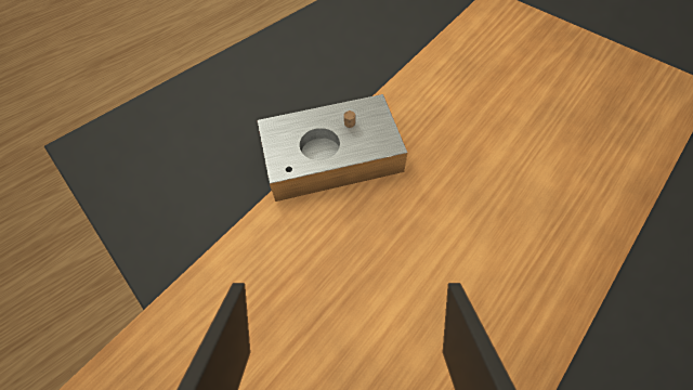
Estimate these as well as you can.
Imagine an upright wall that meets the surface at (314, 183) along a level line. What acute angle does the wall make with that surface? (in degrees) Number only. 0
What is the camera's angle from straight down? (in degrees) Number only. 31
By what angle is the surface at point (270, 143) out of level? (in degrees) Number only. 0
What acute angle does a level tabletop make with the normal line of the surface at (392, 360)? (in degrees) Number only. 90
